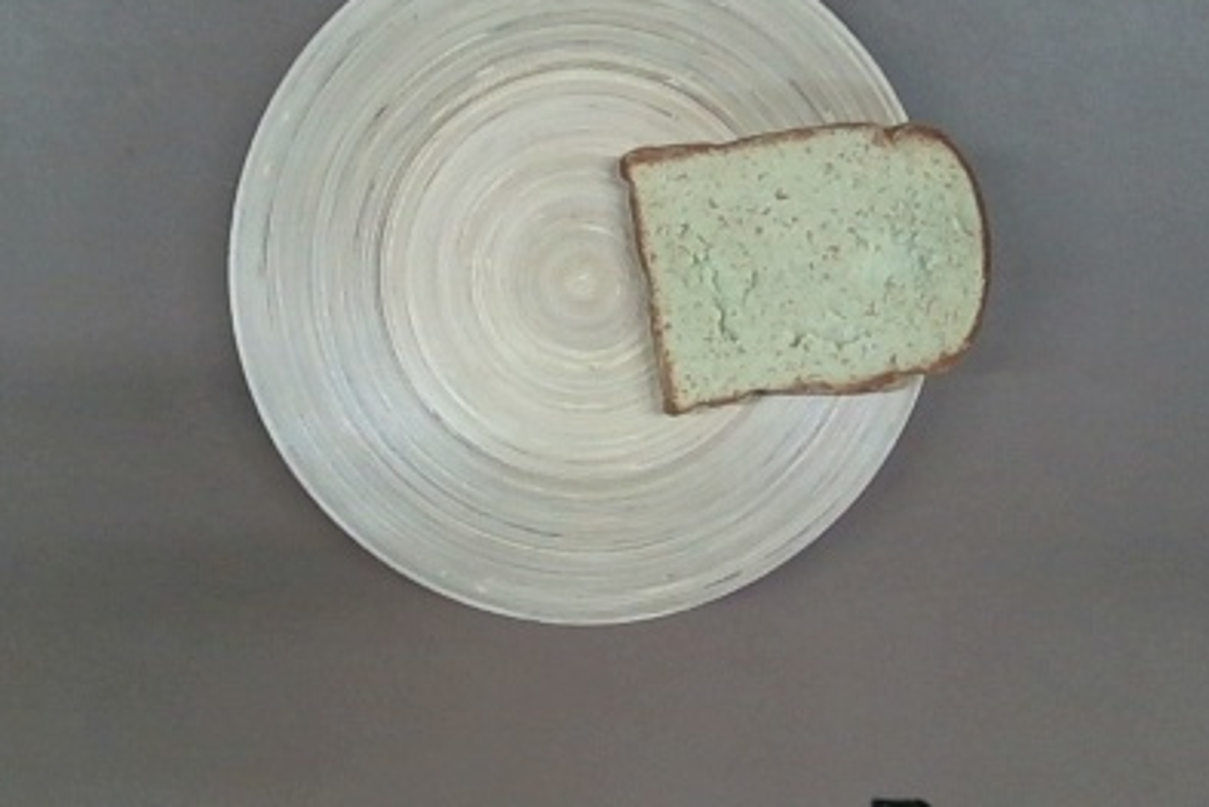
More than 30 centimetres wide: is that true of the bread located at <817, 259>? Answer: no
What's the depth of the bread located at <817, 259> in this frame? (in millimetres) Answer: It's 493 millimetres away.
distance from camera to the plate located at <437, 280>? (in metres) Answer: Its depth is about 0.535 metres.
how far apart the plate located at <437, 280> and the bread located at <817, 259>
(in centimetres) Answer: Straight line: 16.8 centimetres.
